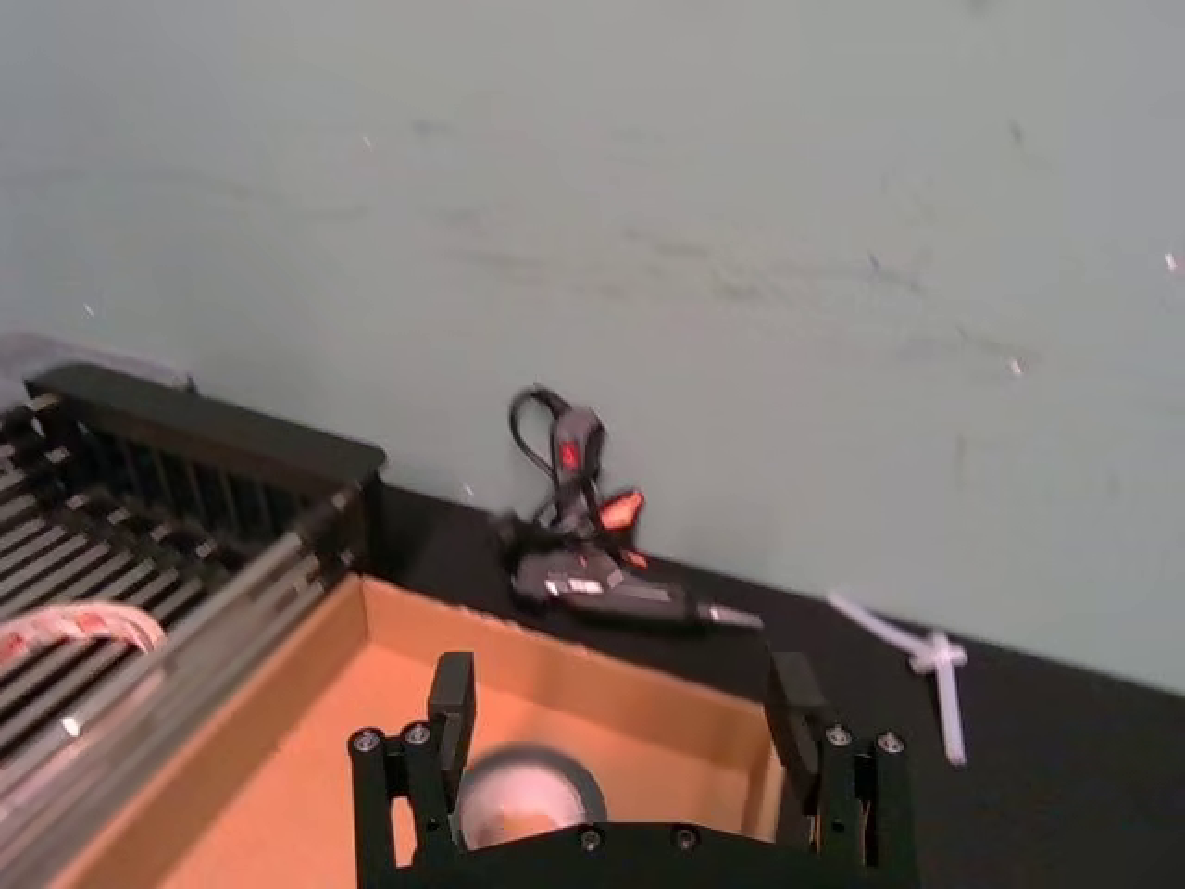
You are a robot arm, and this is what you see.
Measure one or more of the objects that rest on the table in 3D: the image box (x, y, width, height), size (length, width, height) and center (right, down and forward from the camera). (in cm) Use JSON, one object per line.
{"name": "white plastic part", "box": [826, 593, 141, 174], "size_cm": [10.0, 3.0, 2.2], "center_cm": [15.5, 10.2, 34.9]}

